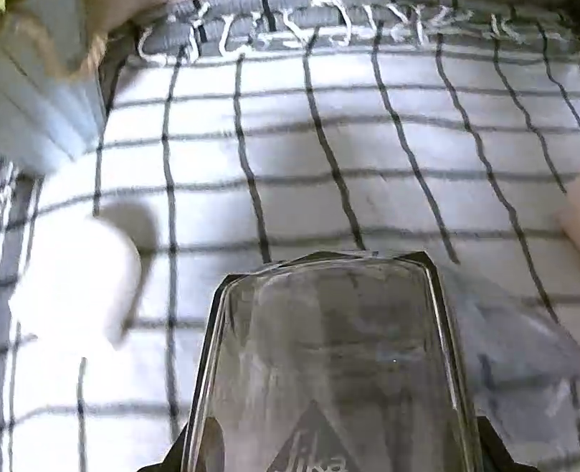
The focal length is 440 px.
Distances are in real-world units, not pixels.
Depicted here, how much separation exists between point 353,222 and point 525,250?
0.399ft

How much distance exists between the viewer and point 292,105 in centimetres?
35.9

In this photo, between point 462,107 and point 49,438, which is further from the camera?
point 462,107

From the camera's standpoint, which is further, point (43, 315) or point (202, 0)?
point (202, 0)

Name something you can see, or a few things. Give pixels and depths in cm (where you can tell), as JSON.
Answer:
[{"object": "checked cloth", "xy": [271, 168], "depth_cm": 32.2}, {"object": "sunflower vase", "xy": [20, 61], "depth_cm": 23.8}, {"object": "clear glass cup", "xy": [328, 455]}, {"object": "white cup", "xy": [77, 283], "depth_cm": 21.5}]

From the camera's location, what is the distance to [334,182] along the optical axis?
1.020 ft

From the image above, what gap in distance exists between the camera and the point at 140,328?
26.0cm

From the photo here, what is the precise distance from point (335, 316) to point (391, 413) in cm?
2.7

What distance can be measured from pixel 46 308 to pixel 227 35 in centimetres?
30.8

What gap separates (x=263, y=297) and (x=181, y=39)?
0.37 metres

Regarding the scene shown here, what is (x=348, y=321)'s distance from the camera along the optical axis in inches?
3.91

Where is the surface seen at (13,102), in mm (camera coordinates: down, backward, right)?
(-104, -263, -199)

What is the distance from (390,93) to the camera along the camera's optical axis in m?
0.36

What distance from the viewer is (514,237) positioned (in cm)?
27.9

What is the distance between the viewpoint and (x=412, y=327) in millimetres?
97

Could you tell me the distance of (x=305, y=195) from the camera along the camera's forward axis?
0.31m

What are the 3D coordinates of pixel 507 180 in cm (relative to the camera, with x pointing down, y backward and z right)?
(-4.7, -30.7, 16.4)

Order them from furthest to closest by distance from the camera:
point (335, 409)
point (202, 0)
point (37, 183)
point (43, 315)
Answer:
1. point (202, 0)
2. point (37, 183)
3. point (43, 315)
4. point (335, 409)
